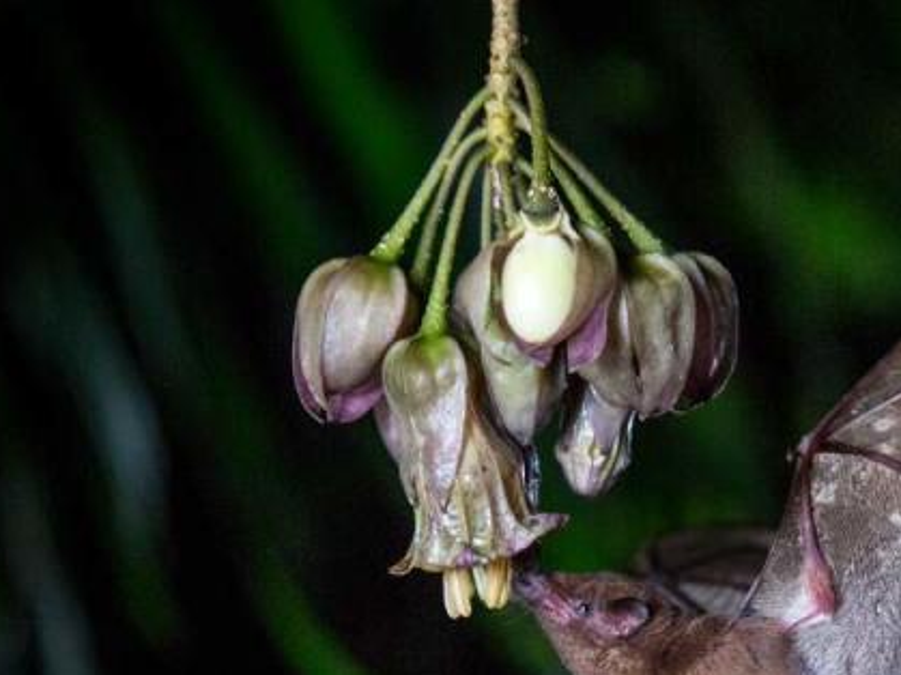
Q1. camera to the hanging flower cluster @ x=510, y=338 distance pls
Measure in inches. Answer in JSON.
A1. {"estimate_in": 18.4}

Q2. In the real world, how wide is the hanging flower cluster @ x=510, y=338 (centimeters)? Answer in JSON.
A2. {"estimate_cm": 6.9}

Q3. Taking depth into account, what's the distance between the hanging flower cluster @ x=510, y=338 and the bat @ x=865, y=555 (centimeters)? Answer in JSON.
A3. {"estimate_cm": 7.8}

